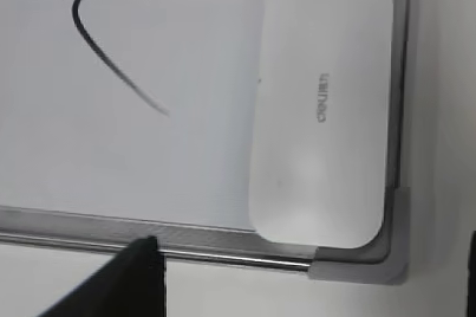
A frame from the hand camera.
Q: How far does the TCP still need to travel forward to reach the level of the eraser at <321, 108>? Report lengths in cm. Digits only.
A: 16.3
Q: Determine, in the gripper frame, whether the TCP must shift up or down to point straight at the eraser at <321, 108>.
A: down
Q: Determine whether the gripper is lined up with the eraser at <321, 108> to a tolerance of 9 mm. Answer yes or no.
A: No.
